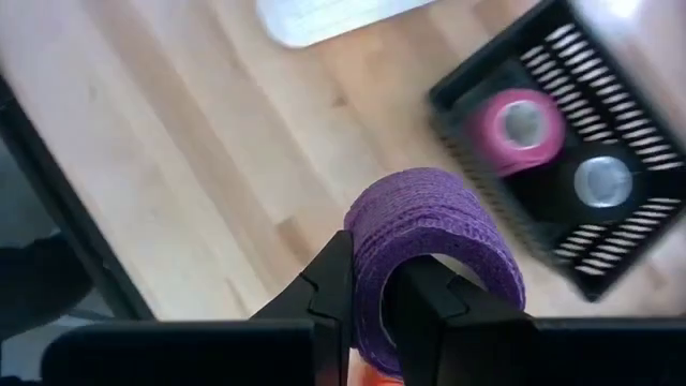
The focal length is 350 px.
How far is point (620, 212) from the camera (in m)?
0.209
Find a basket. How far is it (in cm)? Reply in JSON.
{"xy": [547, 55], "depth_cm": 23.6}
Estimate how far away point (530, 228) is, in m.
0.217
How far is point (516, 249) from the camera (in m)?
0.251
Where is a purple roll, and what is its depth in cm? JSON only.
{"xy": [415, 216], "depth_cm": 8.7}
